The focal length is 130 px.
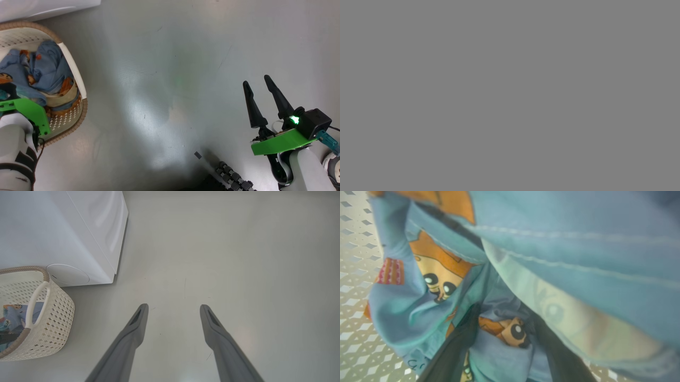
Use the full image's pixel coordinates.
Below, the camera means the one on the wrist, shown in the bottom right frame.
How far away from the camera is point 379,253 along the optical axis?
0.133 metres

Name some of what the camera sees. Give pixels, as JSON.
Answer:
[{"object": "clothes", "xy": [579, 244]}]

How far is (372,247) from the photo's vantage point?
0.126 meters
